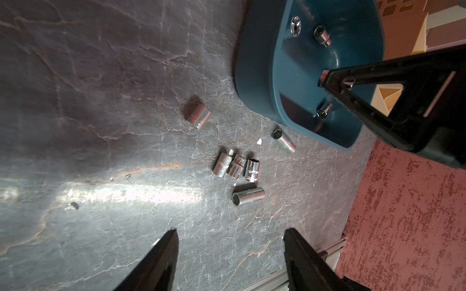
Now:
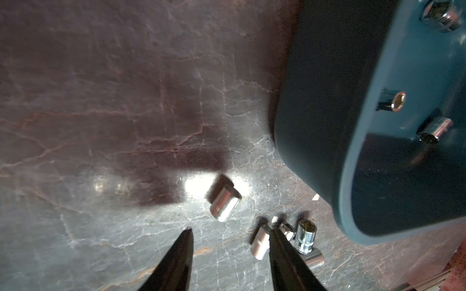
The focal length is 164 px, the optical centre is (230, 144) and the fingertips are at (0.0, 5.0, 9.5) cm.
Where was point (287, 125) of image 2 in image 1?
[242, 60]
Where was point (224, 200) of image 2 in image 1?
[199, 112]
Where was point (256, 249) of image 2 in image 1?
[218, 169]
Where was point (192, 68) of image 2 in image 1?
[185, 6]
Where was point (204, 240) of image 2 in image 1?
[177, 155]
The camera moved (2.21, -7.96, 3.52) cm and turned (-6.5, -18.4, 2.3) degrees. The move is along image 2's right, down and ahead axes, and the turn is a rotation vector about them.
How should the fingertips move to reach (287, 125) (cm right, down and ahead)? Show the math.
In image 1: (242, 60)
Lens distortion: small
Corrected for the turn = (242, 60) rotated by (6.5, 18.4, -2.3) degrees = (297, 25)
Shift in y = 25 - 125 = -100 px
Pixels from centre = 25 - 144 = -119 px
Depth = (focal length × move down - pixels from centre × move ahead) / shift = (164 × (-7.96) - (-119) × 3.52) / (-100) = (-1305.44 - (-418.88)) / (-100) = -886.56 / (-100) = 8.9 cm
Right of the camera = (x - centre x) × depth / focal length = (287 - 230) × 8.9 / 164 = 3.1 cm
Down from the camera = (y - centre y) × depth / focal length = (125 - 144) × 8.9 / 164 = -1.0 cm
From the fingertips = (right, down, depth) - fingertips = (3.1, -1.0, 8.9) - (0.0, 5.0, 9.5) = (3.1, -6.0, -0.6) cm
Would closing now pinch that exact spot? no
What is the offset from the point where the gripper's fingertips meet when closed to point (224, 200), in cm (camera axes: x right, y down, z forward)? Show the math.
In image 1: (199, 112)
Lens distortion: small
Corrected for the turn = (199, 112) rotated by (6.5, 18.4, -2.3) degrees = (250, 93)
Shift in y = 93 - 200 = -107 px
Pixels from centre = 93 - 144 = -51 px
Depth = (focal length × move down - pixels from centre × move ahead) / shift = (164 × (-7.96) - (-51) × 3.52) / (-107) = (-1305.44 - (-179.52)) / (-107) = -1125.92 / (-107) = 10.5 cm
Right of the camera ≈ -0.4 cm
Down from the camera ≈ 3.4 cm
From the fingertips = (right, down, depth) - fingertips = (-0.4, 3.4, 10.5) - (0.0, 5.0, 9.5) = (-0.4, -1.6, 1.0) cm
Would closing now pinch that exact spot? no
